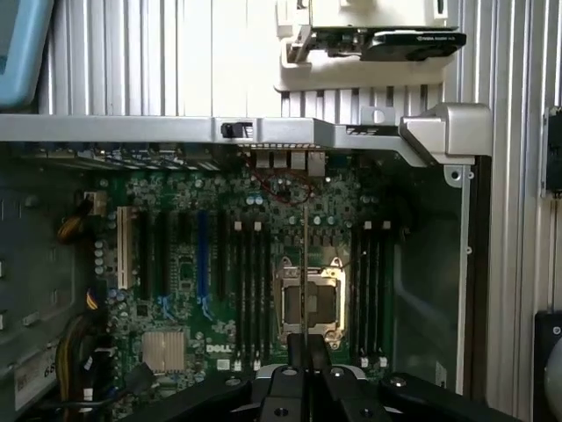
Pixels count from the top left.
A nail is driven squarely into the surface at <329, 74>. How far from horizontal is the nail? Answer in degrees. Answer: 42°.
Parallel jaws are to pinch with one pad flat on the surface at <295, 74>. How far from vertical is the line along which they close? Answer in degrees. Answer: 84°.
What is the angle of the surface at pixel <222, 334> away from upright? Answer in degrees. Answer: 89°.
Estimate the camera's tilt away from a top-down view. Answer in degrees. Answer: 3°.
